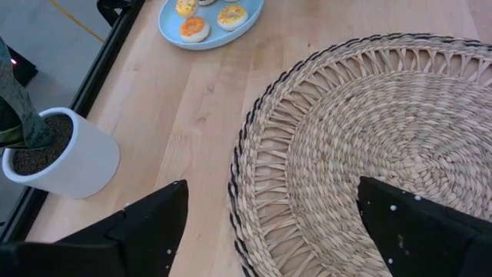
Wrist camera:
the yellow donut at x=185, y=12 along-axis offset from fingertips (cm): 36.5
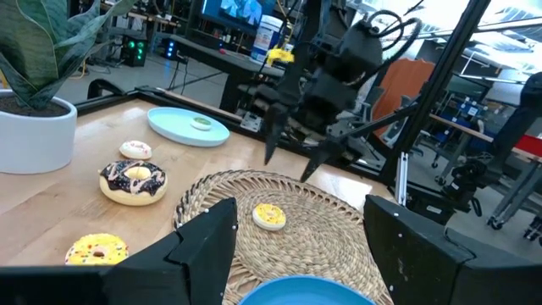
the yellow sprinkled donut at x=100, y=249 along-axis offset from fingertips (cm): 11.4
